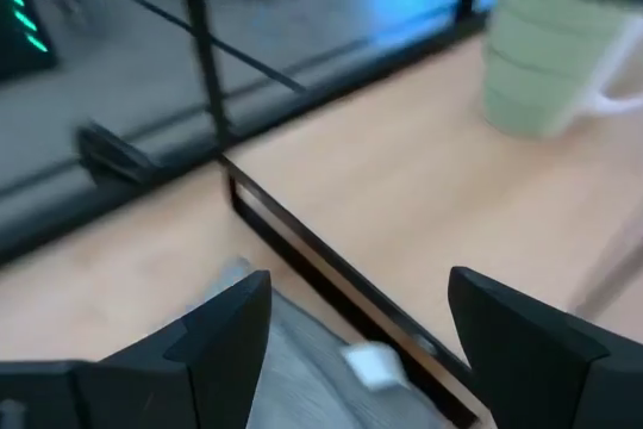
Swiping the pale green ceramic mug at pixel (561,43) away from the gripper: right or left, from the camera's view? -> Right
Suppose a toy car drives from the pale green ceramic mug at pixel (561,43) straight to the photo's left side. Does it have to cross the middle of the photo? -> Yes
